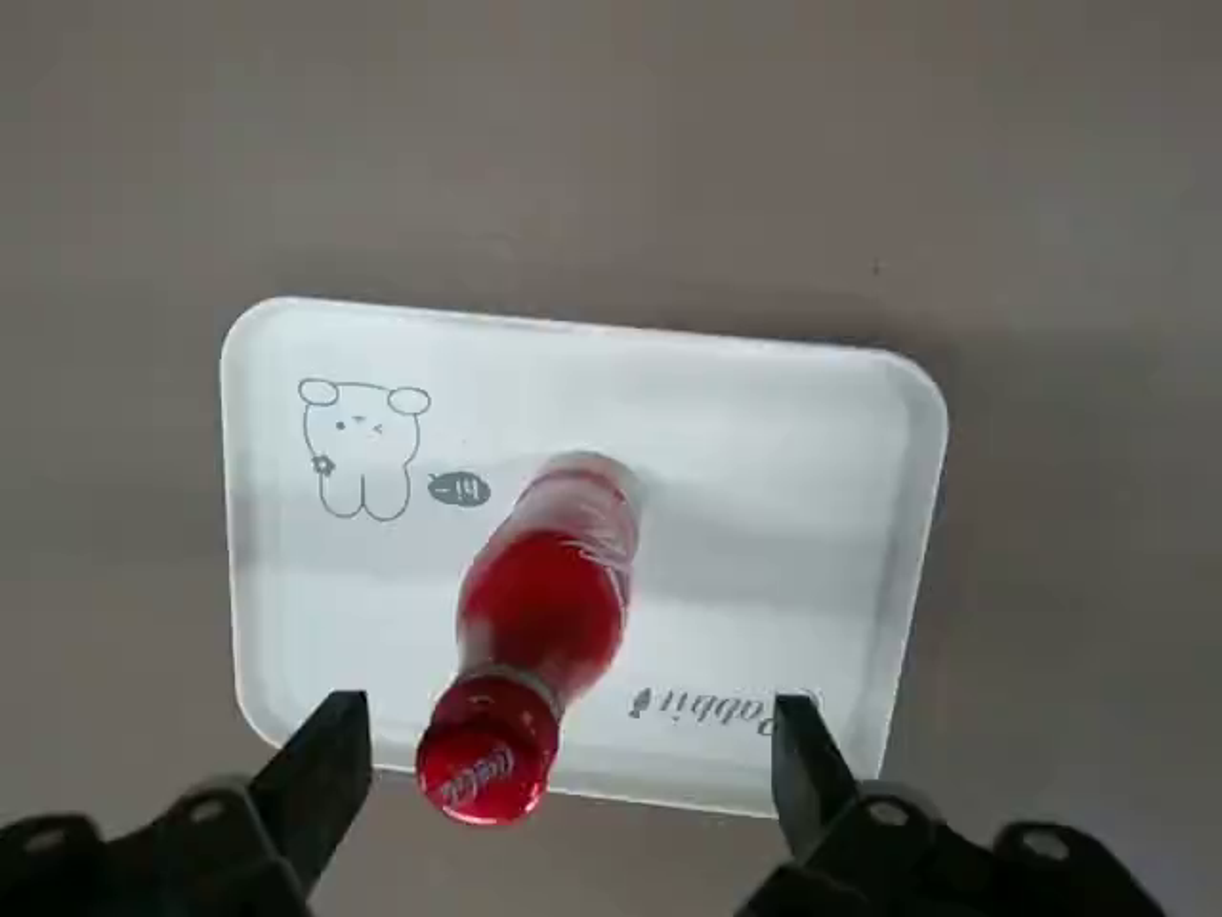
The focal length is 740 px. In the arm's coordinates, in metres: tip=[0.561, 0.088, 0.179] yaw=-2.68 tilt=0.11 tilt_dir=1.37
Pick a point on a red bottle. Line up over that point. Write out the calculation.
Red bottle: pixel (545, 587)
Going straight down, the gripper lands at: (599, 612)
Gap right in the picture ≈ -0.015 m
Gap up in the picture ≈ 0.008 m
Picture right, in the arm's axes = (cos(yaw), sin(yaw)) = (cos(-2.68), sin(-2.68)) = (-0.895, -0.445)
Picture up, in the arm's axes = (-sin(yaw), cos(yaw)) = (0.445, -0.895)
Move = gap right × picture right + gap up × picture up = -0.015 × (-0.895, -0.445) + 0.008 × (0.445, -0.895) = (0.017, 0.000) m
Target = tip + move = (0.561, 0.088) + (0.017, 0.000) = (0.578, 0.088) m
Distance to move = √(0.017² + 0.000²) = 0.017 m
Already lined up (within 0.02 m)? 0.017 < 0.02, so yes
